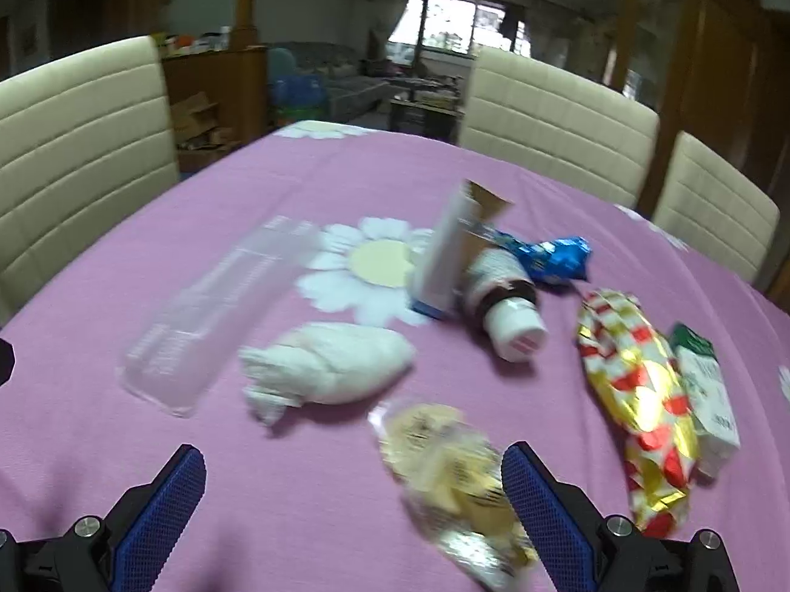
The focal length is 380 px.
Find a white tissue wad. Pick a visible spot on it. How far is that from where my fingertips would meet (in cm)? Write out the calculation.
Where the fingertips would meet: pixel (357, 455), depth ≈ 12.9 cm
White tissue wad: pixel (322, 360), depth ≈ 16.6 cm
Forward = object depth − fingertip depth = 16.6 − 12.9 = 3.7 cm
Right of the fingertips ≈ -1.5 cm
Down from the fingertips ≈ -3.2 cm
Total distance = √(forward² + right² + down²) = √(3.7² + (-1.5)² + (-3.2)²) = 5.1 cm
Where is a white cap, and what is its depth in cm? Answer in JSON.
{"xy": [513, 325], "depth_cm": 18.8}
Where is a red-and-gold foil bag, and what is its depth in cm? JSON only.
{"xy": [628, 360], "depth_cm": 17.6}
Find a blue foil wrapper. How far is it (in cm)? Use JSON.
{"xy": [558, 262], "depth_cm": 24.8}
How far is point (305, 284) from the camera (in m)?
0.24
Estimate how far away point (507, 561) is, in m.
0.12
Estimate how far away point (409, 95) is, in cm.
287.2
